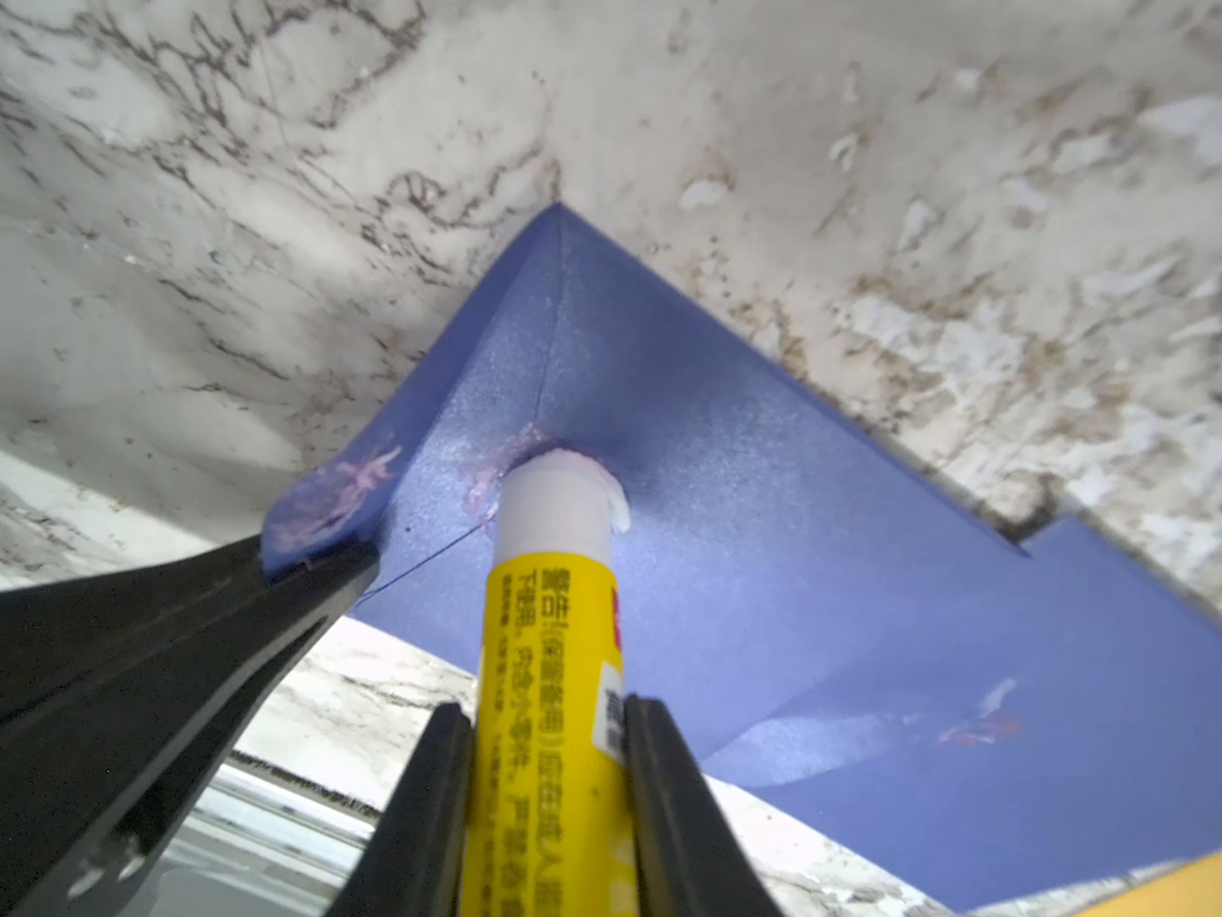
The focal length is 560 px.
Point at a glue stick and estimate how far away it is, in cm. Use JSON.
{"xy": [549, 848], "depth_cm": 6.0}
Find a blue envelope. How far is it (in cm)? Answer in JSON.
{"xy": [981, 703], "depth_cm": 13.4}
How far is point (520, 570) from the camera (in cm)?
8.7
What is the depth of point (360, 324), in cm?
11.2
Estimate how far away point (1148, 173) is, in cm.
8.0
